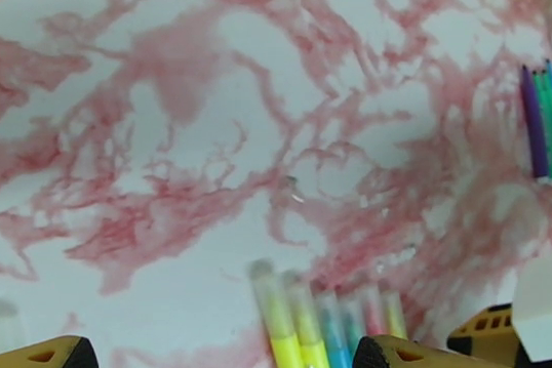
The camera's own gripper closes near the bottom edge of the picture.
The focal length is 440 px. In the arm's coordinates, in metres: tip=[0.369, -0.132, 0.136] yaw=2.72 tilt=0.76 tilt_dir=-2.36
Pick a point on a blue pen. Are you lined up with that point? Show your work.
Blue pen: pixel (339, 354)
Going straight down, the gripper lands at: (145, 294)
Error right in the picture ~ 0.110 m
Error up in the picture ~ -0.040 m
Picture right, in the arm's axes = (cos(yaw), sin(yaw)) = (cos(2.72), sin(2.72)) = (-0.912, 0.409)
Picture up, in the arm's axes = (-sin(yaw), cos(yaw)) = (-0.409, -0.912)
Move = error right * picture right + error up * picture up = 0.110 * (-0.912, 0.409) + (-0.040) * (-0.409, -0.912) = (-0.084, 0.081) m
New position = tip + move = (0.369, -0.132) + (-0.084, 0.081) = (0.285, -0.051) m
Distance to move = sqrt((-0.084)**2 + 0.081**2) = 0.117 m
Lined up (within 0.02 m)? 0.117 >= 0.02, so no
